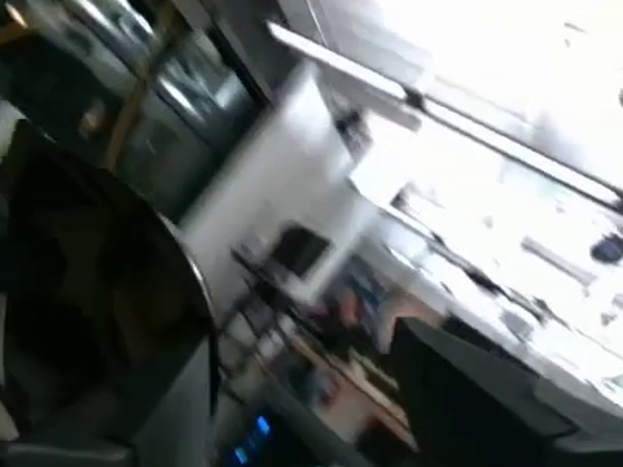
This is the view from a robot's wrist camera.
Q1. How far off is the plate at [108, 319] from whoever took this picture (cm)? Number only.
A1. 11.2

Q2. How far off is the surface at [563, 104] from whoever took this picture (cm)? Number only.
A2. 287.4

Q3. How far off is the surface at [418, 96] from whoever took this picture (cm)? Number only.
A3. 312.7

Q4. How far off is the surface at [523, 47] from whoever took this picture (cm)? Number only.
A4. 280.9

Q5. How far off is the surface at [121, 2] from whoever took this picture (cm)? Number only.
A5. 327.1

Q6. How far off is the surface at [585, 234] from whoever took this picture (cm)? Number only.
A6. 370.2

